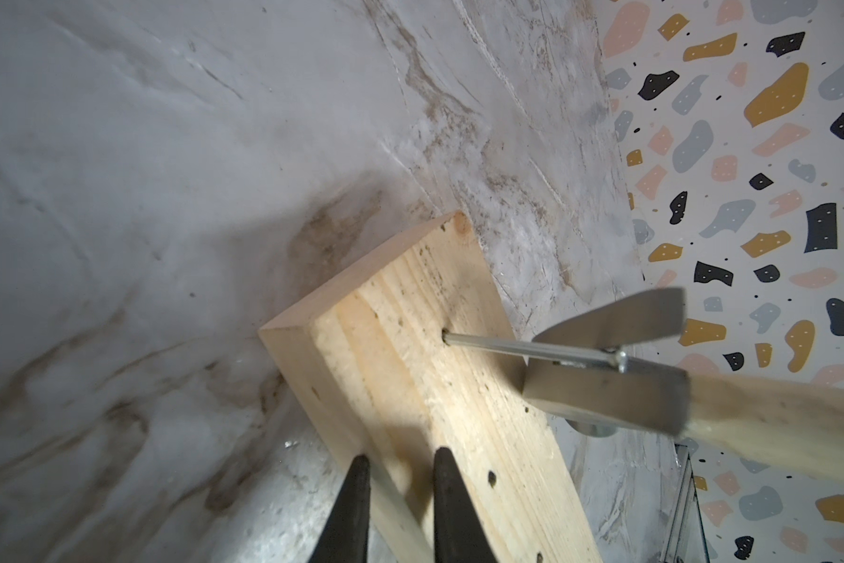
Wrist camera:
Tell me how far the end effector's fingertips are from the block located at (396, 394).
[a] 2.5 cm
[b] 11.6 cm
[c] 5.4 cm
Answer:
[a]
